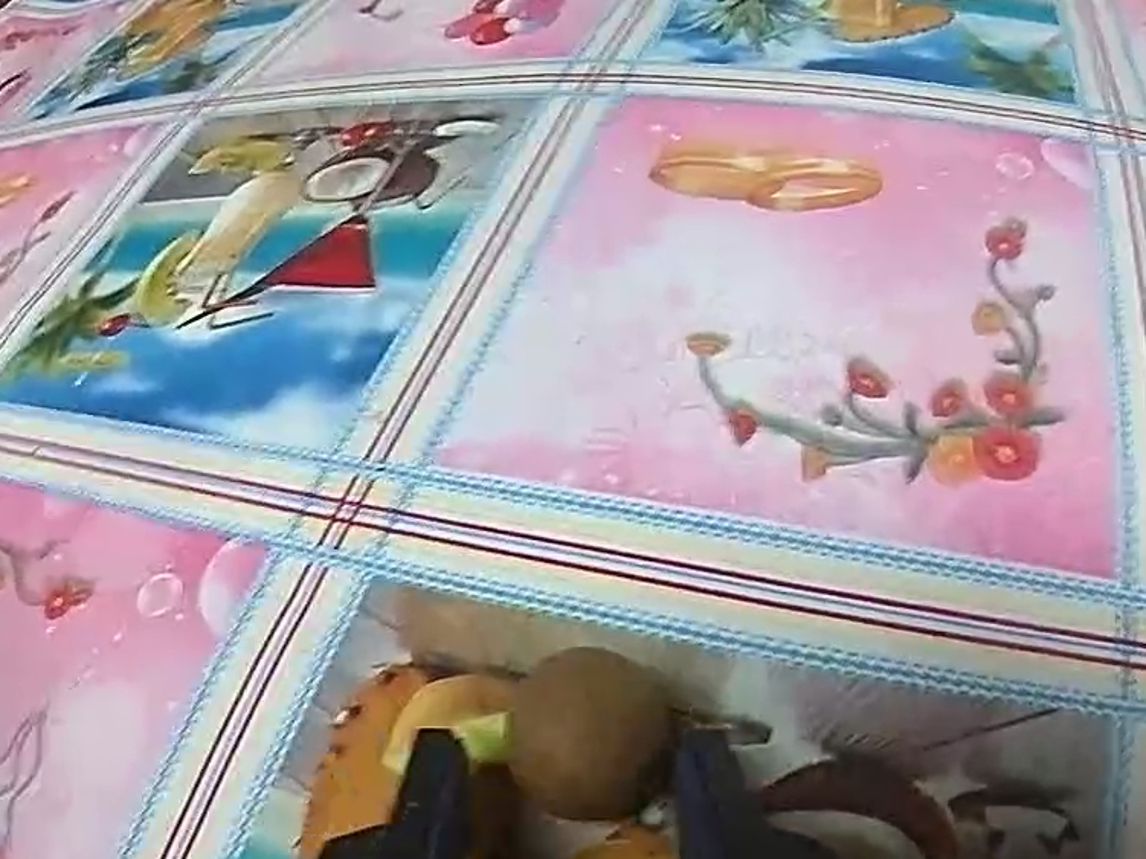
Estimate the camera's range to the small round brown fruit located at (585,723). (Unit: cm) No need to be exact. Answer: That's 12 cm.
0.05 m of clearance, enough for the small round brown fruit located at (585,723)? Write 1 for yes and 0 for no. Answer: 1
